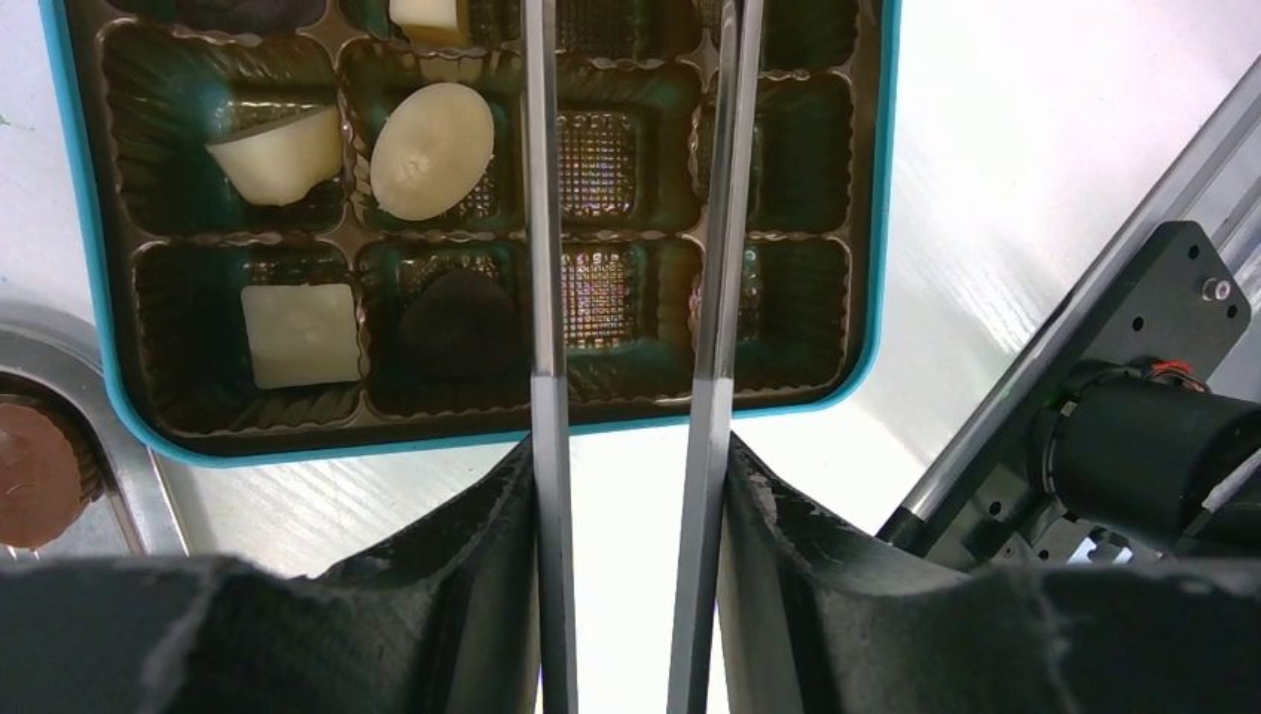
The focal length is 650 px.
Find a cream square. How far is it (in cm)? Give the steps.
Position in the image: (299, 316)
Edge pixels: (296, 286), (305, 384)
Apparent size = √((305 - 296)² + (384 - 286)²) = 98 px
True size ≈ 2.6 cm
Depth = focal length · true size / apparent size = 650 · 2.6 / 98 = 17.2 cm
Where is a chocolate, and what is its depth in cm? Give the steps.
Position in the image: (461, 323)
Edge pixels: (461, 268), (461, 377)
Apparent size = 377 - 268 = 109 px
True size ≈ 3.1 cm
Depth = focal length · true size / apparent size = 650 · 3.1 / 109 = 18.5 cm
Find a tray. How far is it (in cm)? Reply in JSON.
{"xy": [168, 82], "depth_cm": 13.8}
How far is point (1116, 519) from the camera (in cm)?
24.3
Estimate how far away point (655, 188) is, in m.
0.196
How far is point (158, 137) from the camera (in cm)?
13.7
